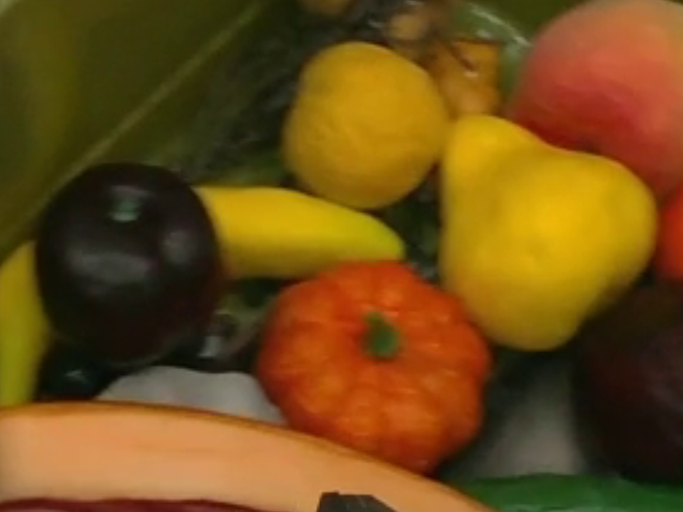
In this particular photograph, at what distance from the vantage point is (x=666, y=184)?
424 millimetres

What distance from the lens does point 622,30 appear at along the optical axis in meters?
0.41

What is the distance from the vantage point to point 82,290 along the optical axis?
1.051 ft

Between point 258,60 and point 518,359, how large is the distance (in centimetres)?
15.4

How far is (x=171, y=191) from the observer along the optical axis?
338mm

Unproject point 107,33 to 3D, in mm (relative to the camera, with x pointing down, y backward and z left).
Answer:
(-71, -342, 74)

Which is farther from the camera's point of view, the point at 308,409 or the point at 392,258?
the point at 392,258

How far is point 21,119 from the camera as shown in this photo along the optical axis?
326 mm

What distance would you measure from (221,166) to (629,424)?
0.586 ft

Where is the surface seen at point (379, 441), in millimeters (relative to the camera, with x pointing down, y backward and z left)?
(60, -353, -11)

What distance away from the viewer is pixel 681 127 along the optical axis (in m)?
0.41

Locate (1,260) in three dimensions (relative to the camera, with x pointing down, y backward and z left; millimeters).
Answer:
(1, -370, 121)

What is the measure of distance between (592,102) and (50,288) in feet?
0.66

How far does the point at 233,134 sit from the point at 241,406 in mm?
132

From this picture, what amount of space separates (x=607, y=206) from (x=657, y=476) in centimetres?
9.1

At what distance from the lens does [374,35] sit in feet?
1.44

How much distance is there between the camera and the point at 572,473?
392 millimetres

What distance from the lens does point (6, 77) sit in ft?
0.99

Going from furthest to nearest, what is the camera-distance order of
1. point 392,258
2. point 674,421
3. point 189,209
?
point 392,258
point 674,421
point 189,209

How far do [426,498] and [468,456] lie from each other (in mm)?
71

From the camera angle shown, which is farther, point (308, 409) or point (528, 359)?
point (528, 359)

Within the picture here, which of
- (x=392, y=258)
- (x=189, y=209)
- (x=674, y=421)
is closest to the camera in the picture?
(x=189, y=209)

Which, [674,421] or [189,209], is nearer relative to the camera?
[189,209]
